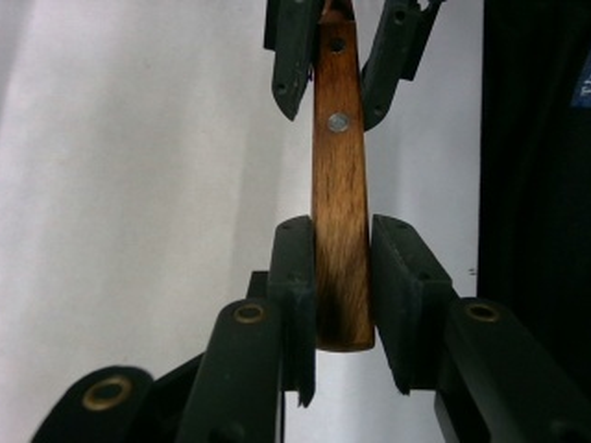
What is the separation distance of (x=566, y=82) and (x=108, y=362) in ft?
0.841

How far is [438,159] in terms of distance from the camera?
0.569 feet

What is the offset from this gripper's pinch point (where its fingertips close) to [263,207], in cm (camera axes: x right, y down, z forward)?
(-2.7, -1.4, 6.2)

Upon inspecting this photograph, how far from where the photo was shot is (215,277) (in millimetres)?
172

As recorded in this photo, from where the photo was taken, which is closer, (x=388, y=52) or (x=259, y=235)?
(x=388, y=52)

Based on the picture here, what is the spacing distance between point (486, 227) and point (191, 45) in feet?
0.533

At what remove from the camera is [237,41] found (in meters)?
0.188

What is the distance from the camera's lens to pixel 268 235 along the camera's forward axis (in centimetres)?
17.3

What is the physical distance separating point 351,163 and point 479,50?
127 millimetres

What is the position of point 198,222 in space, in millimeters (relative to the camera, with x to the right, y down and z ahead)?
(-42, 0, 176)

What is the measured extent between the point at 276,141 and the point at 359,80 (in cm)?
7.5

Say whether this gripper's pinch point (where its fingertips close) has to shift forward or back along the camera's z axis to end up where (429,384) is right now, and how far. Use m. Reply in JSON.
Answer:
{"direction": "back", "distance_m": 0.040}

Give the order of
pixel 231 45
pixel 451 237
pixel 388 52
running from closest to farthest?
1. pixel 388 52
2. pixel 451 237
3. pixel 231 45

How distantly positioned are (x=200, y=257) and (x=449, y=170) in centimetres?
11.4

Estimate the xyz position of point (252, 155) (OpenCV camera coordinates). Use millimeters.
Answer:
(-19, -29, 179)

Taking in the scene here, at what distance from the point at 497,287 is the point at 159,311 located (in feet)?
0.480

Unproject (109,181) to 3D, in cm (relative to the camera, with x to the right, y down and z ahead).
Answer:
(-8.3, -1.8, 18.2)

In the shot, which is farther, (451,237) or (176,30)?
(176,30)

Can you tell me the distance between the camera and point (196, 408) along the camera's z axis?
0.048 metres

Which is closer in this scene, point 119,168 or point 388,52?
point 388,52

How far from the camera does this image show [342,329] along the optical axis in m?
0.086

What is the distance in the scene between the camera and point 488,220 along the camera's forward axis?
185 mm

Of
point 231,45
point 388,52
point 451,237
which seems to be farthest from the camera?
point 231,45

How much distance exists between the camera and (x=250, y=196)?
17.6 centimetres

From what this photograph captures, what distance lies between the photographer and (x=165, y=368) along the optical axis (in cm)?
16.8

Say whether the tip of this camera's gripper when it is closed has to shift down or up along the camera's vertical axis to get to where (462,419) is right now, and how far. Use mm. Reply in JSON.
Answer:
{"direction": "down", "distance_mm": 24}

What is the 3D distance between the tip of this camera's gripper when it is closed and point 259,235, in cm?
6.7
